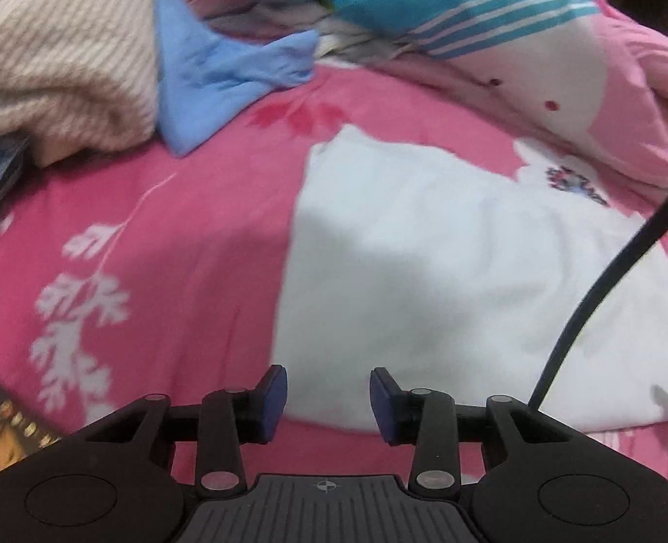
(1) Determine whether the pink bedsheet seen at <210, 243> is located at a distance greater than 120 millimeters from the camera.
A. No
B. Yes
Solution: B
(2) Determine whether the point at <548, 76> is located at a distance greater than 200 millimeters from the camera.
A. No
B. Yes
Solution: B
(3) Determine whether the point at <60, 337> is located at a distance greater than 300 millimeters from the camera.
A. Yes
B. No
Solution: B
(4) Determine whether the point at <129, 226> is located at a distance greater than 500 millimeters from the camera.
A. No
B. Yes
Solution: A
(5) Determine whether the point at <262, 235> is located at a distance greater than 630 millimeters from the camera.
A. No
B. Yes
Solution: A
